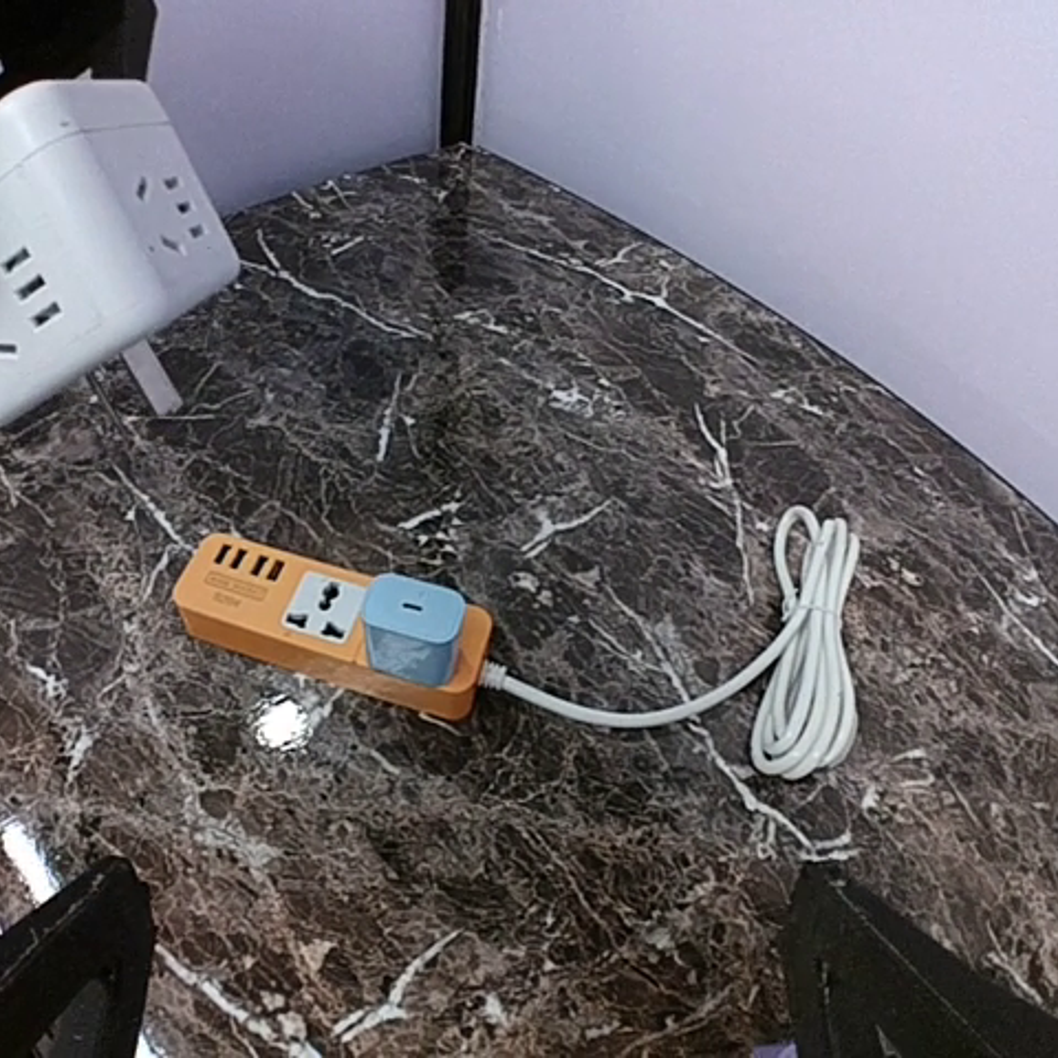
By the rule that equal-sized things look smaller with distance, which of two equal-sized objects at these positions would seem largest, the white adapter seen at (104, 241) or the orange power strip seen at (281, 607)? The white adapter
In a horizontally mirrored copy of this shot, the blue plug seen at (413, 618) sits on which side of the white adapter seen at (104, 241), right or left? Left
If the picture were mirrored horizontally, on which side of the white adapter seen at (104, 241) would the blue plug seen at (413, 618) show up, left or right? Left
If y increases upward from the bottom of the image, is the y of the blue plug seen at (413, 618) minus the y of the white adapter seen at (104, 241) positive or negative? Negative
